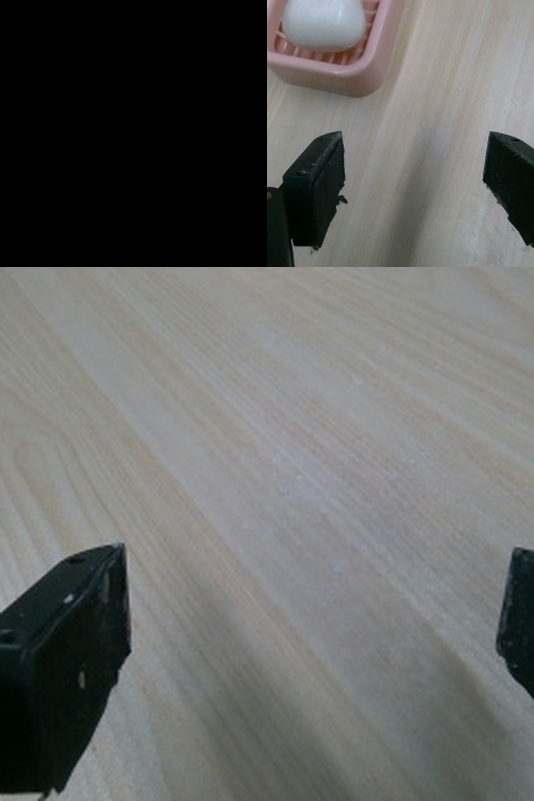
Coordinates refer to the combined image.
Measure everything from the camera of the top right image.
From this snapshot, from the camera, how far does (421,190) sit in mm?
160

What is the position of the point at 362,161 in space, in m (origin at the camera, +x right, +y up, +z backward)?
(-0.026, -0.019, -0.164)

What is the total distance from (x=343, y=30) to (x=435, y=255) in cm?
14.8

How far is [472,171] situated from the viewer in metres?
0.16

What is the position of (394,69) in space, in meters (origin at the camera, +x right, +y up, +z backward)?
(-0.005, 0.046, -0.175)

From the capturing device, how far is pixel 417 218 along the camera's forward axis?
0.514 feet

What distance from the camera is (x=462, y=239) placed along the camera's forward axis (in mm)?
154

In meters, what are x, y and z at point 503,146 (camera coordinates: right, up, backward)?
(0.037, -0.005, -0.088)

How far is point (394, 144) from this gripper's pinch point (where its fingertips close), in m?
0.05

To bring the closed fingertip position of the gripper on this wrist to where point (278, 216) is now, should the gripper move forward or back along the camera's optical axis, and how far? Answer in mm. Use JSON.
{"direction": "back", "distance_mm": 55}

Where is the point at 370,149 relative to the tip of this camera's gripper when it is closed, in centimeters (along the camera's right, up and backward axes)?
(-2.7, -0.4, -5.2)

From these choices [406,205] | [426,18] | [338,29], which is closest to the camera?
[338,29]

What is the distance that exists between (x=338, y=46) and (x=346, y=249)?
128 mm

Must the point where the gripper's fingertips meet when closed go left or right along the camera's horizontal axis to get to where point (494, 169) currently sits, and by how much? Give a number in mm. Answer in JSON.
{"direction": "right", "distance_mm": 30}

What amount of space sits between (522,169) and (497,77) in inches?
4.31

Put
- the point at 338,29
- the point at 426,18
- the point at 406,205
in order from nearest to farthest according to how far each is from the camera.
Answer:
the point at 338,29
the point at 406,205
the point at 426,18

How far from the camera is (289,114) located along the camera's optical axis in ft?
0.57

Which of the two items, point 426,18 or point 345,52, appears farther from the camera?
point 426,18

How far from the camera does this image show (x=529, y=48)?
17.4 cm

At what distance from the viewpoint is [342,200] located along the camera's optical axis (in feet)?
0.53

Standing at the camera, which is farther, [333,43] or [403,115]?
[403,115]

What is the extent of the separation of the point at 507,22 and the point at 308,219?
18.5cm

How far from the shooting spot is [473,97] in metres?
0.17

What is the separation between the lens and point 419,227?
156 millimetres

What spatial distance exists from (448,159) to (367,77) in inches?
2.98
